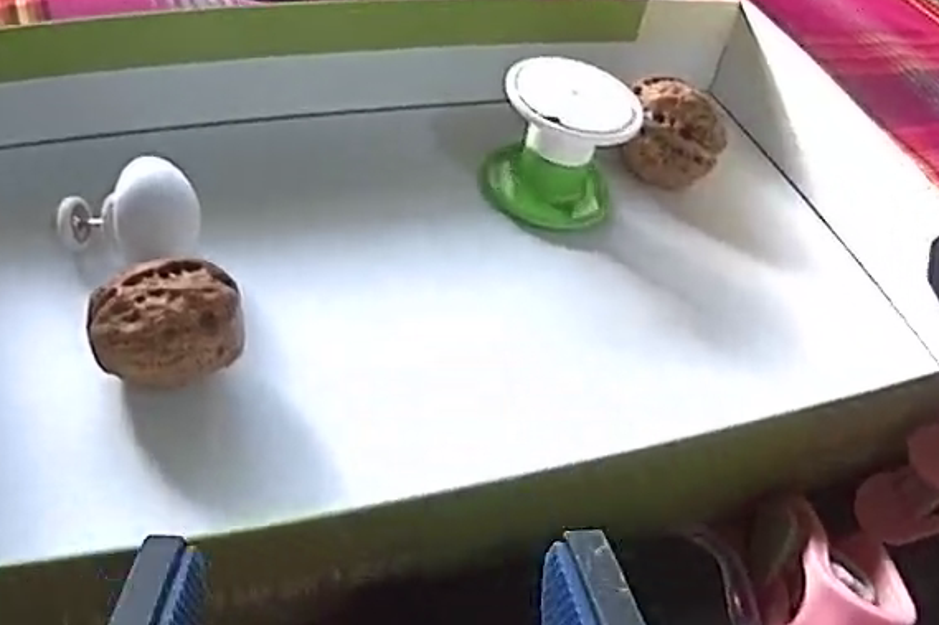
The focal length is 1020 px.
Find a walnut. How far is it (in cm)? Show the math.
Location: (165, 322)
Edges: (88, 332), (241, 315)
Apparent size = sqrt((241 - 88)^2 + (332 - 315)^2) = 154 px
Real size: about 2.8 cm
Distance from the camera = focal length * real size / apparent size = 1020 * 2.8 / 154 = 18.5 cm
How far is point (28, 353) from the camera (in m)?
0.199
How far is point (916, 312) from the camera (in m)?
0.240
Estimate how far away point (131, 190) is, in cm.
20.4
